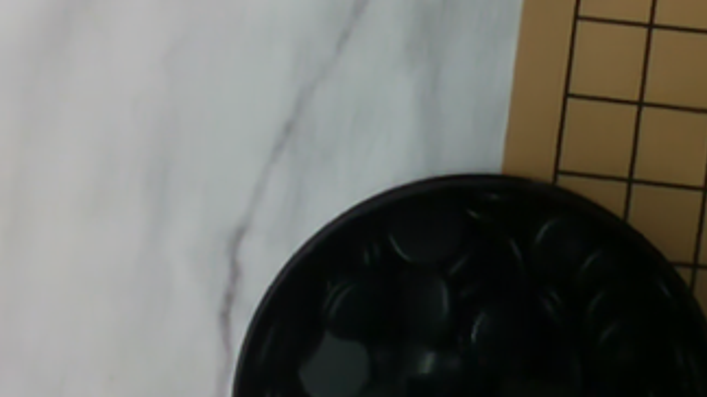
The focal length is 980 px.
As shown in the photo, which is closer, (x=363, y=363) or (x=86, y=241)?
(x=363, y=363)

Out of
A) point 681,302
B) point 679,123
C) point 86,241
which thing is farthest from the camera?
point 86,241

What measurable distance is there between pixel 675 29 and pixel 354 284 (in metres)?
0.120

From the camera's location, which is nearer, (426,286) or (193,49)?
(426,286)

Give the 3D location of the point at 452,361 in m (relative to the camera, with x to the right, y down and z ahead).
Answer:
(0.026, 0.043, 0.261)

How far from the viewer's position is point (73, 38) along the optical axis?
0.307m

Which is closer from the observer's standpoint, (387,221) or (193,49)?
(387,221)

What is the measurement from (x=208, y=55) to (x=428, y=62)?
0.066 metres

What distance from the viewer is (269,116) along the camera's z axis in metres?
0.301

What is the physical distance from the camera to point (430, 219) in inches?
10.23

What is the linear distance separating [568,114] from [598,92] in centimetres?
1.1

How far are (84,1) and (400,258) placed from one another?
0.127 meters

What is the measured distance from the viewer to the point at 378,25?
0.962ft

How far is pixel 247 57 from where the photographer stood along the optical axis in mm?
300

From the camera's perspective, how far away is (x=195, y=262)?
1.016ft

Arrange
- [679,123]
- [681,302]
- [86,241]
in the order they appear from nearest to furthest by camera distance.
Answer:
[681,302], [679,123], [86,241]

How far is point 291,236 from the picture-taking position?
0.999 ft

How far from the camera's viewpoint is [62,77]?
0.309m

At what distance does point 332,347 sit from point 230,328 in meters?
0.054

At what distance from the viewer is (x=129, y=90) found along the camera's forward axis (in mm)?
306

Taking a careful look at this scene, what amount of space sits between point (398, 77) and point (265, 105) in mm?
41

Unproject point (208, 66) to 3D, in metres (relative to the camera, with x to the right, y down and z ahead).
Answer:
(-0.043, -0.040, 0.302)

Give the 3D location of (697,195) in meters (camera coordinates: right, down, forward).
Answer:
(0.102, -0.001, 0.286)
